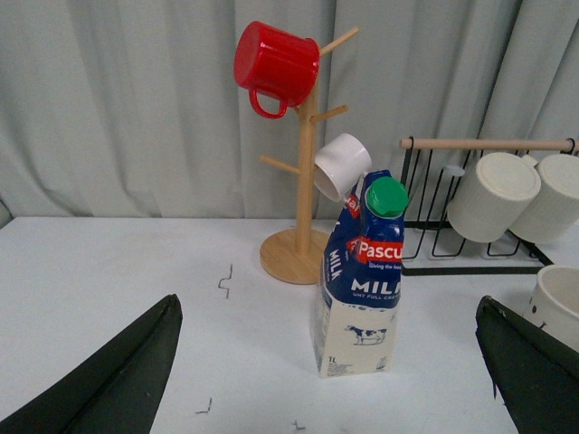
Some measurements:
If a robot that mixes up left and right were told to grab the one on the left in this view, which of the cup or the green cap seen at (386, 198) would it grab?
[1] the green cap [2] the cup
[1]
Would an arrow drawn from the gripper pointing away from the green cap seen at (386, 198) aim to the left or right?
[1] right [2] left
[2]
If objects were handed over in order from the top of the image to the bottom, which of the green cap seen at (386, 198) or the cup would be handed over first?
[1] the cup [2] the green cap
[1]
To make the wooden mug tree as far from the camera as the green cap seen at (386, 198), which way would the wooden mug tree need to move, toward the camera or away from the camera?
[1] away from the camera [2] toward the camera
[2]
